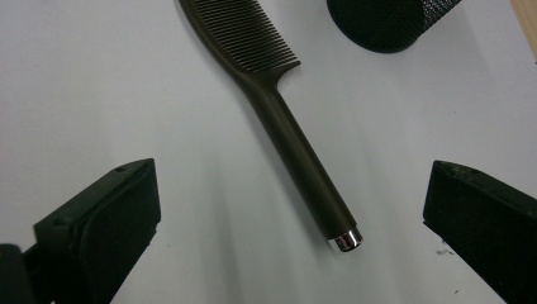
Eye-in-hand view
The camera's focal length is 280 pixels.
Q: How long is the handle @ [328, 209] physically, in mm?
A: ~104 mm
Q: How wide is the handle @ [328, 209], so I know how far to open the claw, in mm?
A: ~17 mm
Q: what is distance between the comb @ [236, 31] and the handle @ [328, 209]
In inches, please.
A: ~5 in
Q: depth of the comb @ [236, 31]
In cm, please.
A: ~18 cm
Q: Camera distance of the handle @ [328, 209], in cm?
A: ~15 cm
